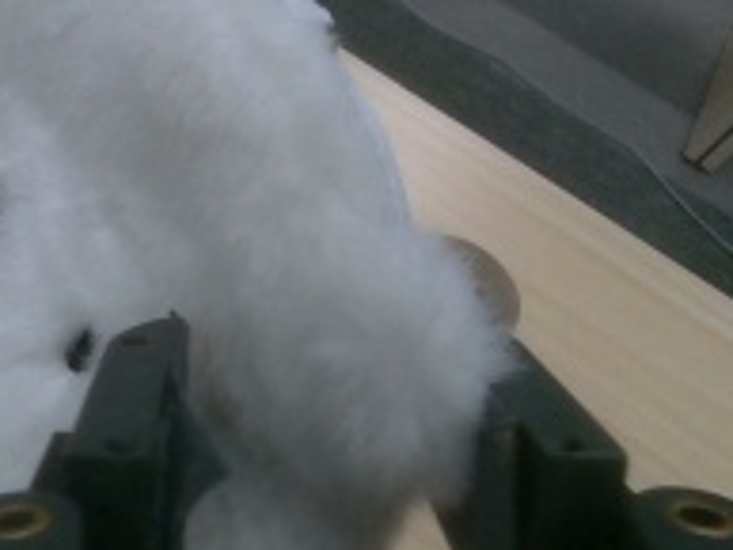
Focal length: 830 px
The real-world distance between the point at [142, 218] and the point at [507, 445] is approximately 5.3 cm.
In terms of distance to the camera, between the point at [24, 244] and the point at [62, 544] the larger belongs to the point at [24, 244].
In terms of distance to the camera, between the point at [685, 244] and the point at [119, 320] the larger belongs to the point at [685, 244].
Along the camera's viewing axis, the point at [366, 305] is 8.2 cm out.
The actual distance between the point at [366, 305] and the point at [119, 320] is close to 3.2 cm.
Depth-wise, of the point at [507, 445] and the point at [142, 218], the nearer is the point at [507, 445].
